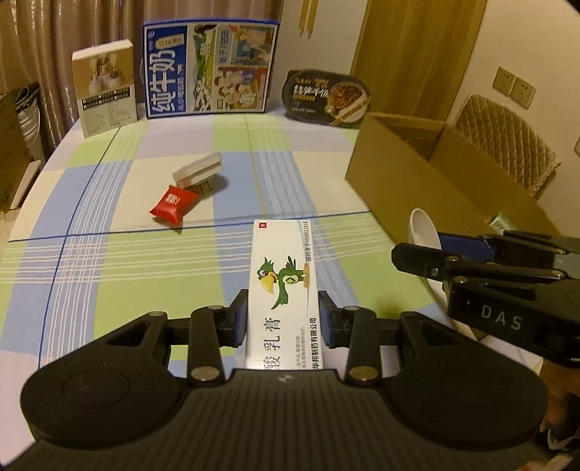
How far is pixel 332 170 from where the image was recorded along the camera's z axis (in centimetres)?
47.3

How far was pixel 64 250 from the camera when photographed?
267 mm

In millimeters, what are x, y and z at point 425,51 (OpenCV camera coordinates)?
(458, -585, 657)

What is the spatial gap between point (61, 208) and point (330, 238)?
0.41m

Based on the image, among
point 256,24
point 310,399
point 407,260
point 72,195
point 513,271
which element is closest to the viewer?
point 310,399

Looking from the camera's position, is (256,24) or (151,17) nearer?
(256,24)

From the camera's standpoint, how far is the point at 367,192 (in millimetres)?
404

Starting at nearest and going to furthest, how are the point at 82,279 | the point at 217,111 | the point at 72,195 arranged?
the point at 82,279, the point at 72,195, the point at 217,111

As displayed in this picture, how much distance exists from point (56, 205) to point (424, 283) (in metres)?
0.56

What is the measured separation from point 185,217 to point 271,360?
0.877 ft

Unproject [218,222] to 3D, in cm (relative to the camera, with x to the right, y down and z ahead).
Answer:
(-8.8, -1.1, 34.8)

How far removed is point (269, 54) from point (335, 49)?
375 millimetres

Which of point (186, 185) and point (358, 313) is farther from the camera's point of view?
point (186, 185)

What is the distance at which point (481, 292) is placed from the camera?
91 millimetres

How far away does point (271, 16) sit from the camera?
1092mm

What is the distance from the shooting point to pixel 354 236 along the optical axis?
0.37 m

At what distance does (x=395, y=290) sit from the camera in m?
0.31

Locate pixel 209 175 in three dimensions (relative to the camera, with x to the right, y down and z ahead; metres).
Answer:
(-0.104, -0.075, 0.355)

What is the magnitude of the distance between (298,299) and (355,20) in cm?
81.5

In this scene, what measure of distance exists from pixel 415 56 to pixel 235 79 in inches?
23.34

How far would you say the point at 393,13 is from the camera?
543 mm

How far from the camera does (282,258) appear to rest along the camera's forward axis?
0.514ft

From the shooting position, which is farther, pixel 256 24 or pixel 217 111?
pixel 217 111
